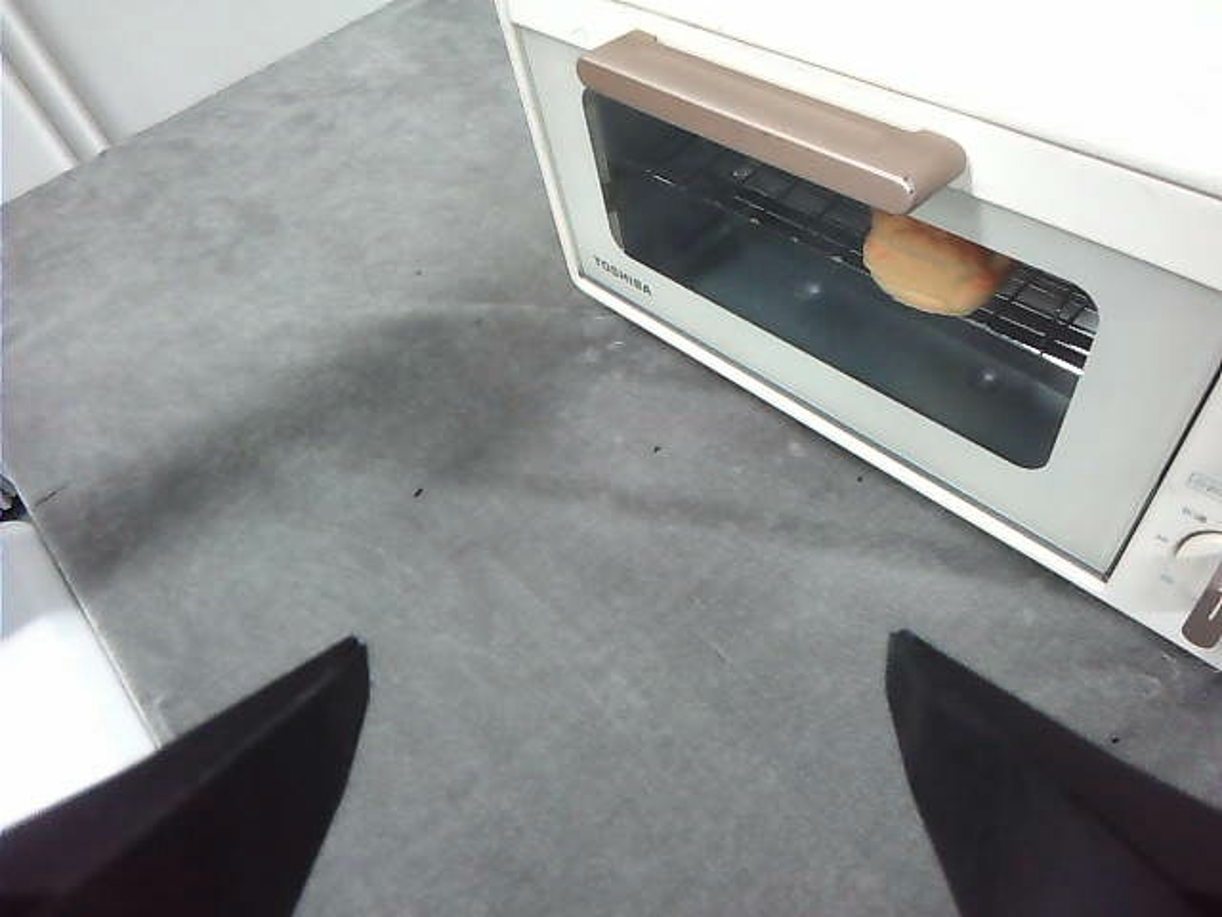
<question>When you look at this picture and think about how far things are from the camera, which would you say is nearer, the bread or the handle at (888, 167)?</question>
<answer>handle</answer>
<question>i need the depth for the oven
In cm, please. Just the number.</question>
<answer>39.8</answer>
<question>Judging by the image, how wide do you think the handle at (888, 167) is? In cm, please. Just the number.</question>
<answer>2.3</answer>
